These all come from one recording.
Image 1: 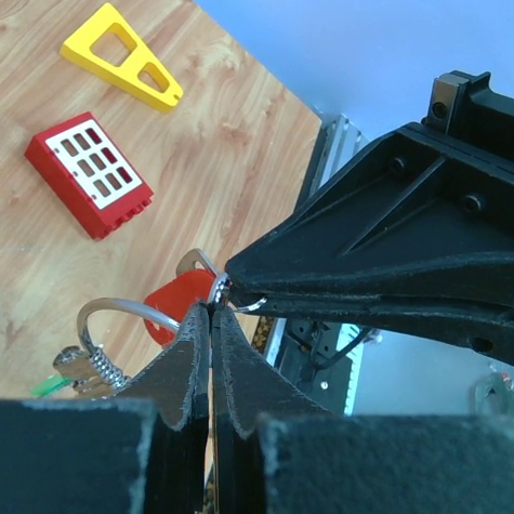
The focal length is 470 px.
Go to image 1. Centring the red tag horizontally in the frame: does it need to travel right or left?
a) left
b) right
b) right
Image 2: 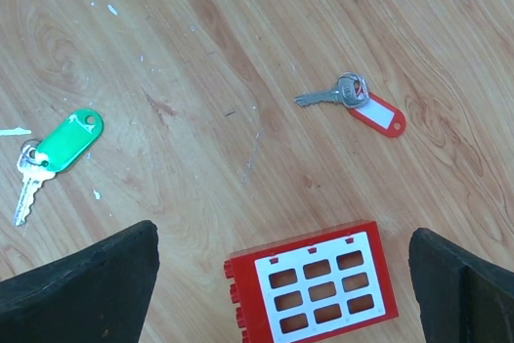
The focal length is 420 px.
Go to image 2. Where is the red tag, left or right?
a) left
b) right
b) right
